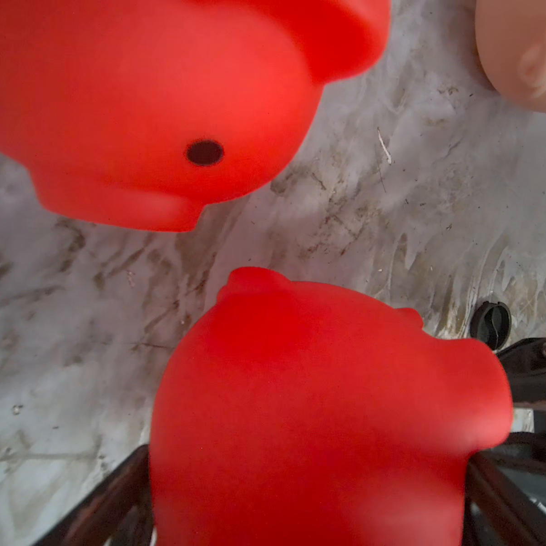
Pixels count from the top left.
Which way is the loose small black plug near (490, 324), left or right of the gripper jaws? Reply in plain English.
Confirmed: right.

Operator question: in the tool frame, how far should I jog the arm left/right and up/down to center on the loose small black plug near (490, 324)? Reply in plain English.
It's 13.2 cm to the right and 3.6 cm down.

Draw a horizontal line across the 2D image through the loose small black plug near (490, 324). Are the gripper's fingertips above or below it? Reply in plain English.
The gripper's fingertips appear below the loose small black plug near (490, 324) in the 2D image.

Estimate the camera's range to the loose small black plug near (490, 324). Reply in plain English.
I'd estimate 22.1 cm.

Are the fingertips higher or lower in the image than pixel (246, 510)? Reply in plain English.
In the image, the fingertips appear higher than pixel (246, 510).

